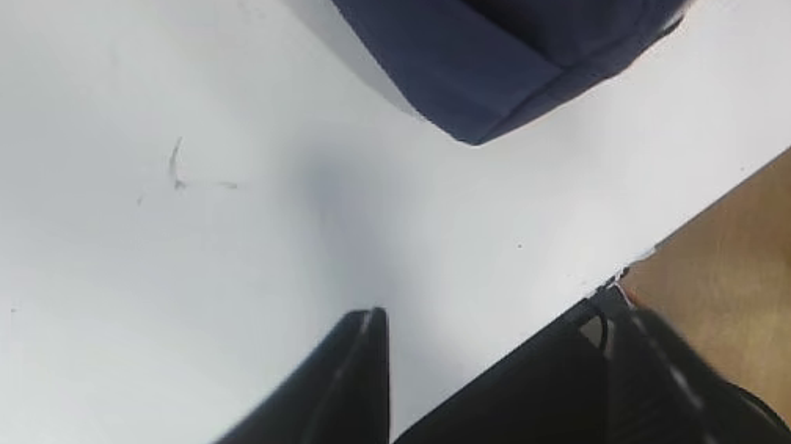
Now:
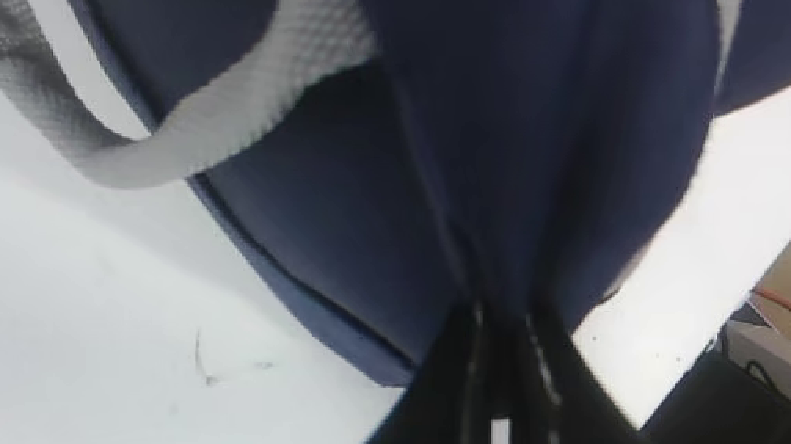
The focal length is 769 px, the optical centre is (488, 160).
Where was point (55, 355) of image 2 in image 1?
[45, 122]
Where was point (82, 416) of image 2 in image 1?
[55, 183]
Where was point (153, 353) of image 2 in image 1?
[134, 146]
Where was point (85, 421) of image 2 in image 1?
[57, 188]
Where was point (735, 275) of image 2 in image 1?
[649, 227]
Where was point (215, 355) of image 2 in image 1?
[189, 164]
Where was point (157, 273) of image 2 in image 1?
[156, 77]
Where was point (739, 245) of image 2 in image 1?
[660, 203]
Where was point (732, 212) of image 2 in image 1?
[661, 173]
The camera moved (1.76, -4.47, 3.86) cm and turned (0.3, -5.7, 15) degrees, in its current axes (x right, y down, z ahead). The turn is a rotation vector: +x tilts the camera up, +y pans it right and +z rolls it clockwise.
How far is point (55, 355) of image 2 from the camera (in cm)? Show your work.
Match in image 1: (45, 122)
Lens distortion: small
Corrected for the turn = (45, 122) rotated by (-0.3, 5.7, -15) degrees = (146, 228)
Disparity in y = 228 - 355 = -127 px
Pixels from centre = 228 - 160 = 68 px
Depth = (focal length * move down - pixels from centre * move ahead) / disparity = (769 * (-4.47) - 68 * 3.86) / (-127) = (-3437.43 - 262.48) / (-127) = -3699.91 / (-127) = 29.1 cm
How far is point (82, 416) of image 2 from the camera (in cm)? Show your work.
Match in image 1: (55, 183)
Lens distortion: small
Corrected for the turn = (55, 183) rotated by (-0.3, 5.7, -15) degrees = (170, 282)
Disparity in y = 282 - 416 = -134 px
Pixels from centre = 282 - 160 = 122 px
Depth = (focal length * move down - pixels from centre * move ahead) / disparity = (769 * (-4.47) - 122 * 3.86) / (-134) = (-3437.43 - 470.92) / (-134) = -3908.35 / (-134) = 29.2 cm
